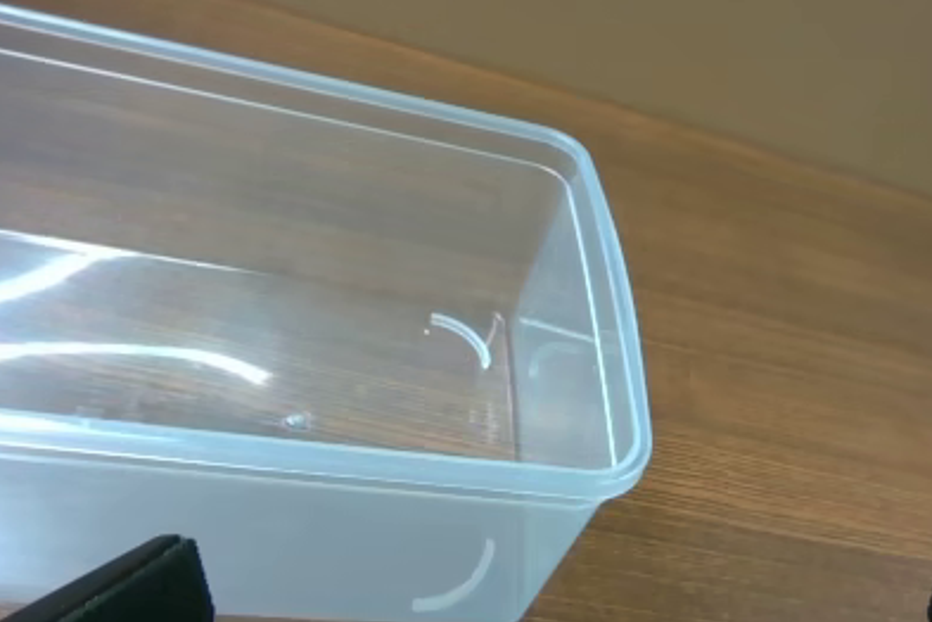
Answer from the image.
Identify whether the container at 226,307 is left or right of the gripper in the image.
left
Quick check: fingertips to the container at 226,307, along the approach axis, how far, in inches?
8.9 inches
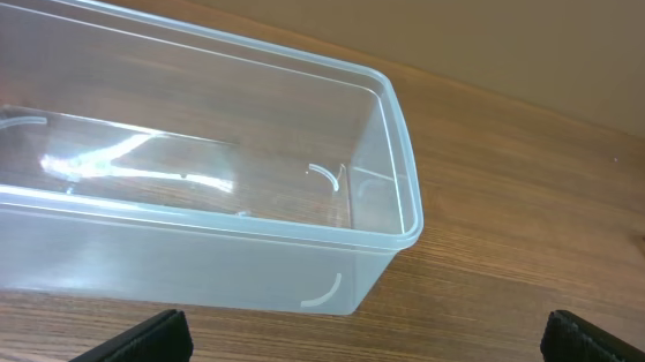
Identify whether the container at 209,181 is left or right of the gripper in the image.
left
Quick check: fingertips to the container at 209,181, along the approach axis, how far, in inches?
8.2 inches
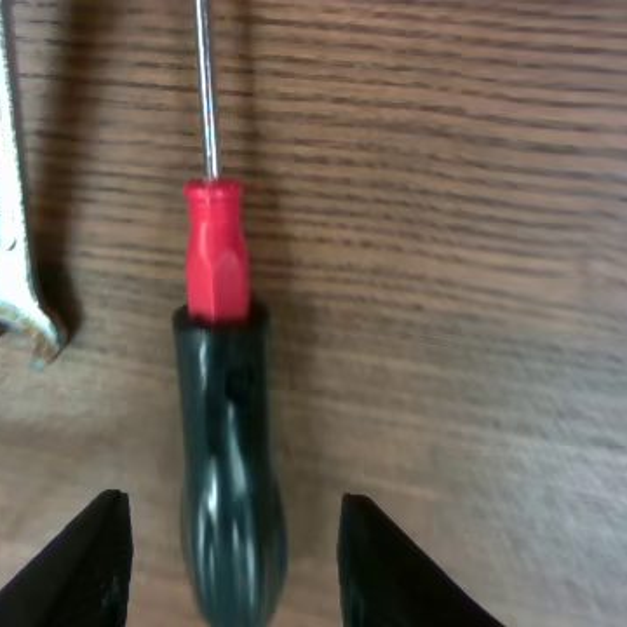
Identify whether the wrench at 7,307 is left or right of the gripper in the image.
left
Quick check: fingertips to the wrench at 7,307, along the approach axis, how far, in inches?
1.2 inches
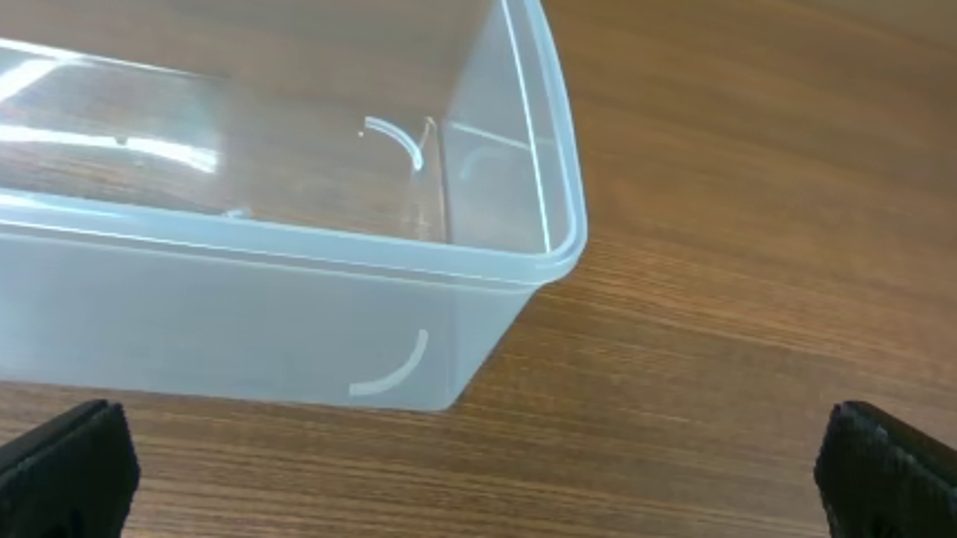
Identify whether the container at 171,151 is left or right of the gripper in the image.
left
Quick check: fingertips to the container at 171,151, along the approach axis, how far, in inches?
8.2 inches
